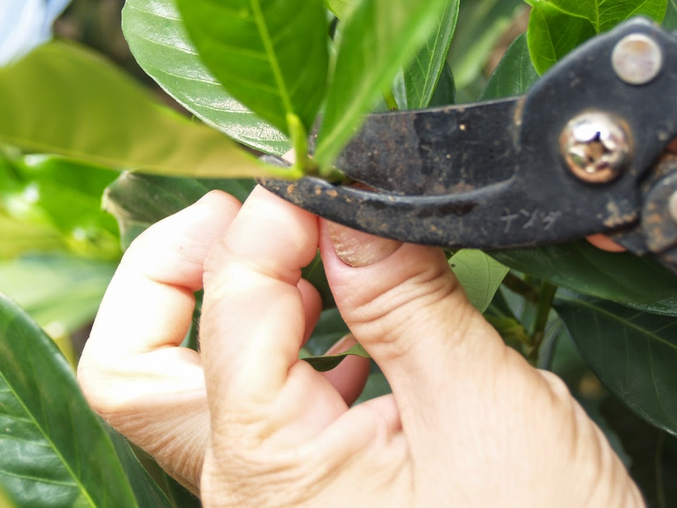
A gripper closing on the pivot bolt at (594, 146) needs an opening of about 14 mm.
The scene depth at the pivot bolt at (594, 146) is 232 mm.
